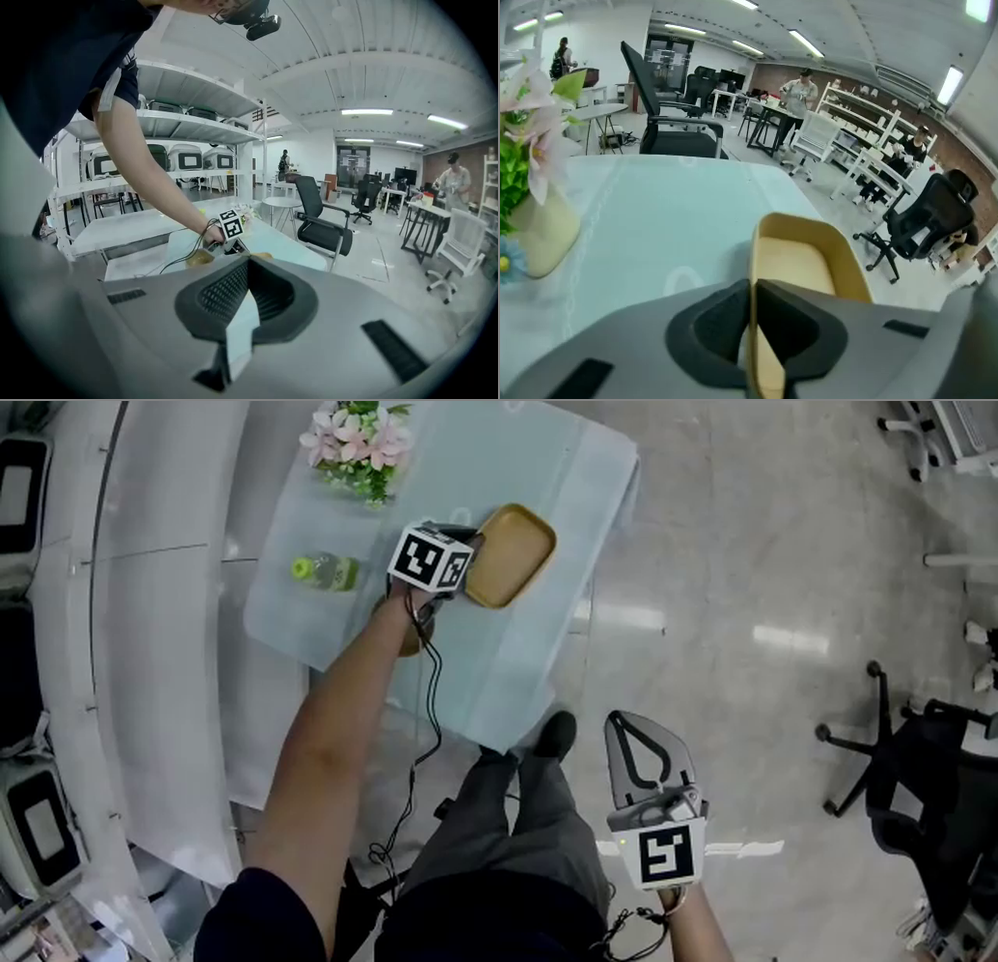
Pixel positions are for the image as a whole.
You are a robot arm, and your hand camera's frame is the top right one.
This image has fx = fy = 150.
the container @ x=804, y=264 distance from lens	6 inches
the point at x=793, y=226 observed depth	6 inches
the point at x=798, y=303–the container @ x=804, y=264 distance	4 inches
deeper object, the point at x=757, y=146 vs the point at x=798, y=303	the point at x=757, y=146
extra depth of the point at x=658, y=106 over the point at x=658, y=267	23 inches
point-to-point distance the point at x=658, y=267–the point at x=730, y=254	3 inches
